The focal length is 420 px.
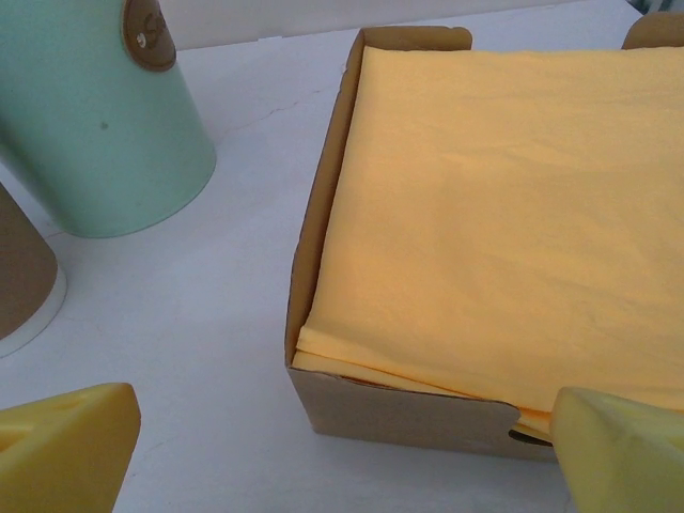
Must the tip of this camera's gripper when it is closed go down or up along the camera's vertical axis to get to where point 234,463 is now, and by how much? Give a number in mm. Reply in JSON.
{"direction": "down", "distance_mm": 41}

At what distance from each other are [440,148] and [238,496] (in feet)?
0.512

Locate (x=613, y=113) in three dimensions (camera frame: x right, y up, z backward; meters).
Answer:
(0.124, 0.065, -0.189)

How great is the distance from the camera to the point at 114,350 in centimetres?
18.6

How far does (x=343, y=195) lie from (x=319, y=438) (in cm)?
9.1

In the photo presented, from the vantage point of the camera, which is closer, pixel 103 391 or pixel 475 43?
pixel 103 391

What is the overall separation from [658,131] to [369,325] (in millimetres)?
158

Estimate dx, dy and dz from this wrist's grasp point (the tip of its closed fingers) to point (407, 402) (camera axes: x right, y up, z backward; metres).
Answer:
(0.017, -0.007, -0.022)

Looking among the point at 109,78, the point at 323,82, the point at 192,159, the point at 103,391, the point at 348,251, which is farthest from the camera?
the point at 323,82

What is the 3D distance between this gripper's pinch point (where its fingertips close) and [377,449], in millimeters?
68

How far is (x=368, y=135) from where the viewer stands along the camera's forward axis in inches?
7.09

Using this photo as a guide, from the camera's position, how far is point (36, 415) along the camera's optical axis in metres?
0.075

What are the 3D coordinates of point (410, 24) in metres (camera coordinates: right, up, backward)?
(0.066, 0.217, -0.388)

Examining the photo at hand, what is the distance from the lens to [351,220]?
151 millimetres

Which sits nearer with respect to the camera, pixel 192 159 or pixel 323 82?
pixel 192 159

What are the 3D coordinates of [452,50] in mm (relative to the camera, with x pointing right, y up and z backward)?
(63, 115, -234)

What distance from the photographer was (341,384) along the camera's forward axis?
113 mm

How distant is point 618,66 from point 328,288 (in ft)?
0.629

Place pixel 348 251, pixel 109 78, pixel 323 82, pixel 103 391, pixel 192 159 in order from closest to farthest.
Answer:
pixel 103 391 < pixel 348 251 < pixel 109 78 < pixel 192 159 < pixel 323 82

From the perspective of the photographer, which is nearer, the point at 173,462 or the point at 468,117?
the point at 173,462

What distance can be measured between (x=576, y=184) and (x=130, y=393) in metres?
0.170

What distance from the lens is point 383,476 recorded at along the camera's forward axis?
144 millimetres

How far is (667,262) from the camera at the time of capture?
141 mm

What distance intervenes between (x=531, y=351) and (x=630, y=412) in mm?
44

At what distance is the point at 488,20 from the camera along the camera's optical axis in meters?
0.358

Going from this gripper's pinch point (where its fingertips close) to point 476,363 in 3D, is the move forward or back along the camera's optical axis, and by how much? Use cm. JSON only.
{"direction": "forward", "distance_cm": 2.3}

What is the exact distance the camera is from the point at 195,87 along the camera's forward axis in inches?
13.03
